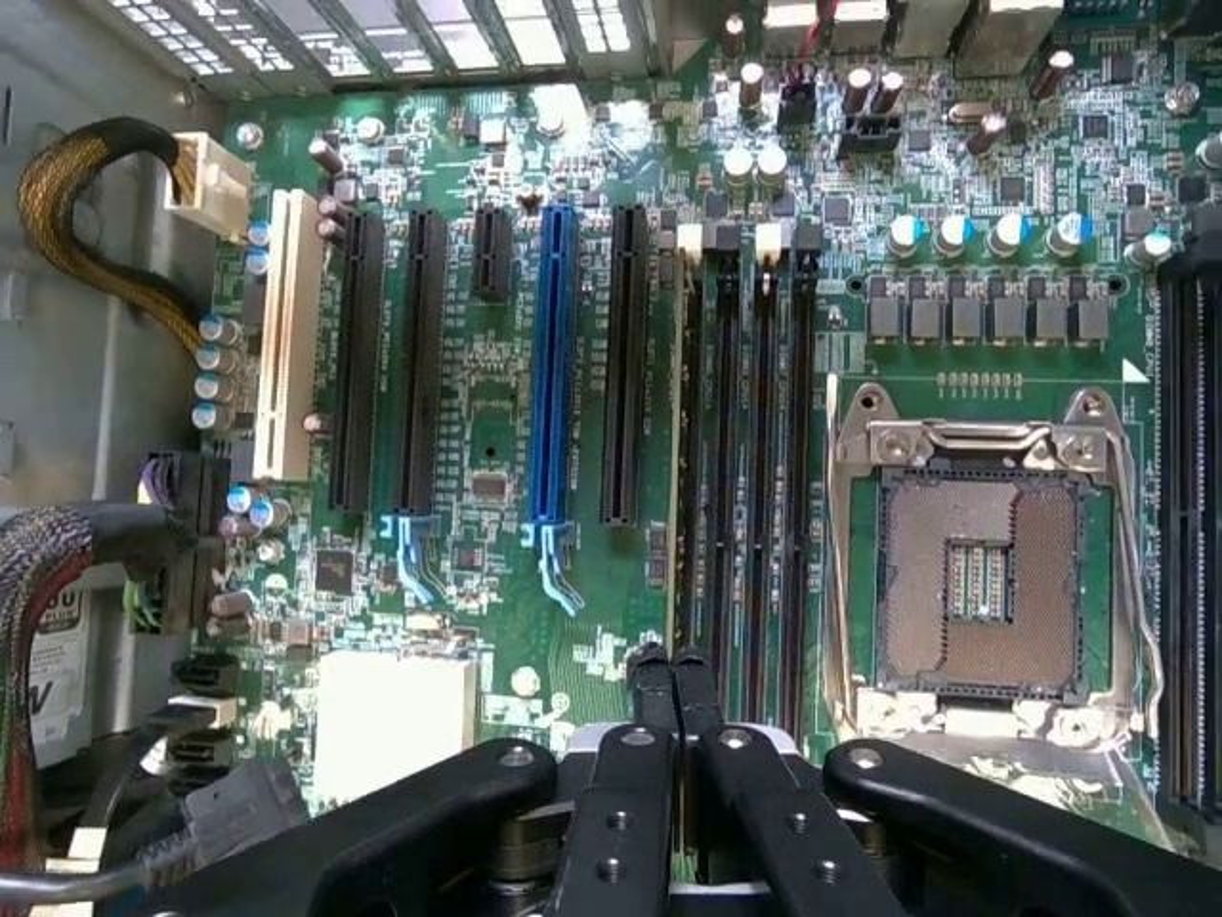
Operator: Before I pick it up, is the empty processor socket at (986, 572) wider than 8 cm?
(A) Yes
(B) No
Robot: (B) No
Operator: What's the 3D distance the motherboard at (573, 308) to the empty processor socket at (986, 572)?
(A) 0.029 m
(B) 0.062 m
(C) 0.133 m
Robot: (C) 0.133 m
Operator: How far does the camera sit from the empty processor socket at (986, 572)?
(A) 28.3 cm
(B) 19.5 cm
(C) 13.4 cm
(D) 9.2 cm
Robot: (B) 19.5 cm
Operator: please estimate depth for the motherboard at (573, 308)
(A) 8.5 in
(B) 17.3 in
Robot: (A) 8.5 in
